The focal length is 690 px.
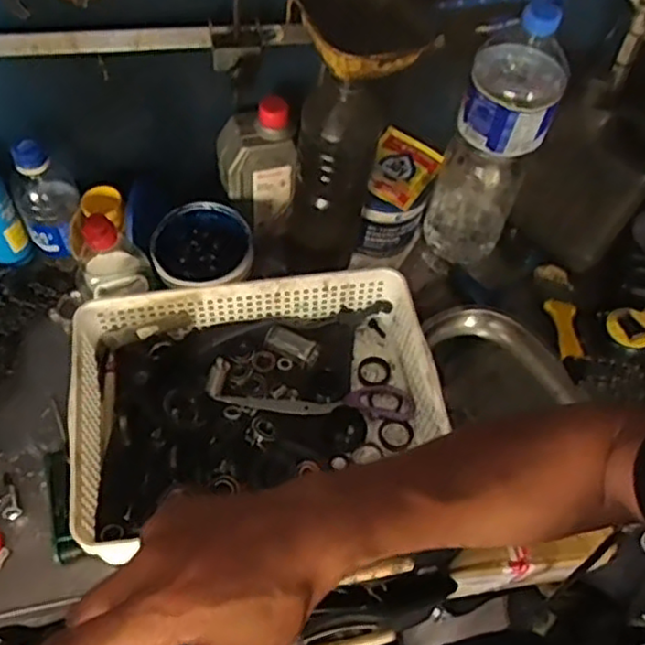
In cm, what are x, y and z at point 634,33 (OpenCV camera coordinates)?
(31.5, -29.2, 70.9)

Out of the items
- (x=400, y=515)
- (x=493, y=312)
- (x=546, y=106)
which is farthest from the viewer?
(x=493, y=312)

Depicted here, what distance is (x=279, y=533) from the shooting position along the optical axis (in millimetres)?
340

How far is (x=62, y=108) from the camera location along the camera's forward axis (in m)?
0.685

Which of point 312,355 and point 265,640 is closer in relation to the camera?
point 265,640

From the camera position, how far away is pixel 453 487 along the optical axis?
0.393 meters

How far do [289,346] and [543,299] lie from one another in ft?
0.973

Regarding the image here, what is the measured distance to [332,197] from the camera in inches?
26.25

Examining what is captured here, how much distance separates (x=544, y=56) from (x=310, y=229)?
0.275m

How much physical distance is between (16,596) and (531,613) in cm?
85.4

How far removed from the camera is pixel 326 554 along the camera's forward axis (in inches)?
13.52

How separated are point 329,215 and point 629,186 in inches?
12.42

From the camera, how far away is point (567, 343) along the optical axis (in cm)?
72.9

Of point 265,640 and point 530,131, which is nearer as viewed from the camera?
point 265,640

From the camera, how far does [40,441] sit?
676 millimetres

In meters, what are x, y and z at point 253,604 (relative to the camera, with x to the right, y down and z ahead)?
(-0.032, 0.131, 0.318)

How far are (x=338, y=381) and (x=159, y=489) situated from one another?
0.205 metres

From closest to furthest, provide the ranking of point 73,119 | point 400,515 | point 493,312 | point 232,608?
point 232,608 < point 400,515 < point 73,119 < point 493,312

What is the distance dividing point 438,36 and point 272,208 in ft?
0.807

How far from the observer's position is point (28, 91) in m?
0.666

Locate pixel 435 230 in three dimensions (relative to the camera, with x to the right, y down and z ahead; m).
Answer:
(0.132, -0.108, 0.815)

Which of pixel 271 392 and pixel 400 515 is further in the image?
pixel 271 392

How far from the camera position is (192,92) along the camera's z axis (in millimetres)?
723
